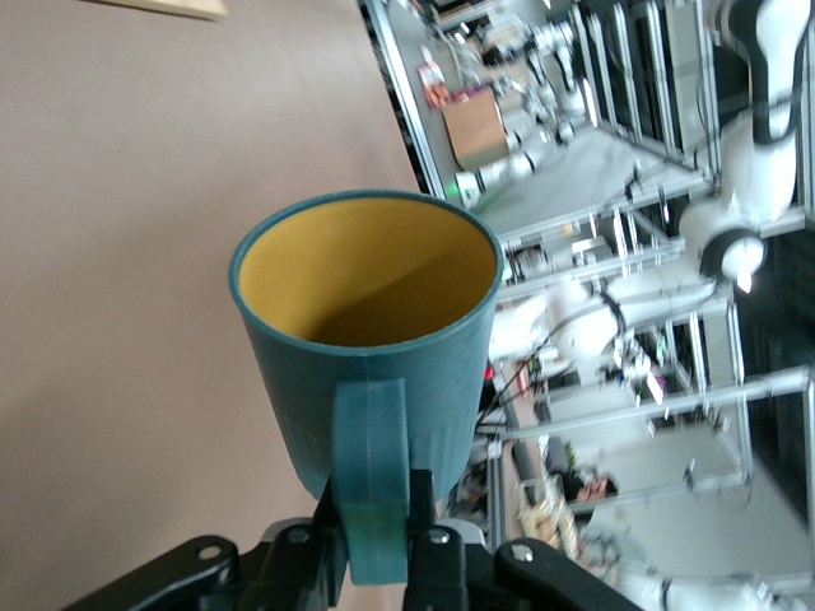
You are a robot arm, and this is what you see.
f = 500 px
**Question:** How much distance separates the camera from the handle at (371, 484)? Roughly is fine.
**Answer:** around 11 cm

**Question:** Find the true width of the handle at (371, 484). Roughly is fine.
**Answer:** around 2 cm

